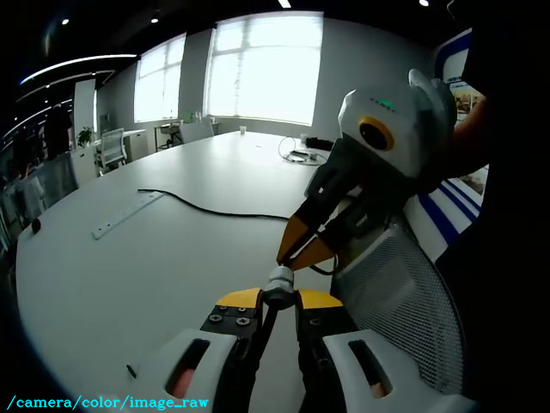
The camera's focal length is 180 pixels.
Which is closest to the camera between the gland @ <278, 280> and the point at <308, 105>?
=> gland @ <278, 280>
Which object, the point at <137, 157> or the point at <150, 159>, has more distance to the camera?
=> point at <137, 157>
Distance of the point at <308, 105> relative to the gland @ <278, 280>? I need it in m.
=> 2.44
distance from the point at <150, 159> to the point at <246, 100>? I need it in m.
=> 1.93
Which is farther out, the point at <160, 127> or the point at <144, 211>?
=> point at <160, 127>
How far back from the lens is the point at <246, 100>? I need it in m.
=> 2.30
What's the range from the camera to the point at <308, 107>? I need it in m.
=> 2.10
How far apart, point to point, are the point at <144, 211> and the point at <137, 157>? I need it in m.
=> 3.31
